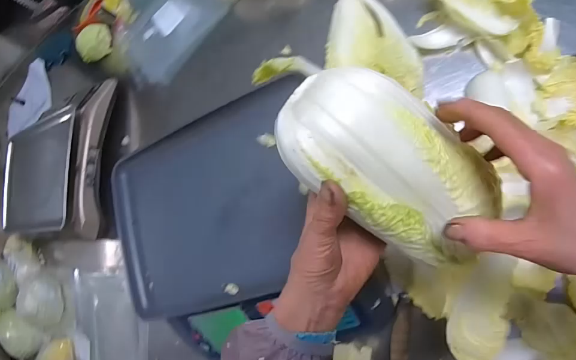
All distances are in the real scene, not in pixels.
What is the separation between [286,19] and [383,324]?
21.47 inches

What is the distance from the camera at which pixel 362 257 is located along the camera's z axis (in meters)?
0.272

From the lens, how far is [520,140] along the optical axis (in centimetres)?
16.9

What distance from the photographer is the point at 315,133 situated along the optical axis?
21.6 centimetres

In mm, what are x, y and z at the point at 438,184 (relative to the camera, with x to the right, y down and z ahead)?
(93, 2, 214)

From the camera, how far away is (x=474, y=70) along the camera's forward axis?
0.478 metres

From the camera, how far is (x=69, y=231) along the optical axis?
0.634m

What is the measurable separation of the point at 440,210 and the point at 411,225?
0.068 feet

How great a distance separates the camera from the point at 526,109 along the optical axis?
419 millimetres

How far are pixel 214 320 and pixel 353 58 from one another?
0.415 metres

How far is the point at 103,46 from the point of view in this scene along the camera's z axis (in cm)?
77.5

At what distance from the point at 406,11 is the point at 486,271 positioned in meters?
0.532

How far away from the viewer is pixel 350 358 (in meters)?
0.454

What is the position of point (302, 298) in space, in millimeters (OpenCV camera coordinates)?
(10, 87, 261)

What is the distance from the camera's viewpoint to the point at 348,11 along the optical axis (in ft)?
1.688

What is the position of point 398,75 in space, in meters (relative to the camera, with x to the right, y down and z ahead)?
(0.148, -0.144, 0.471)
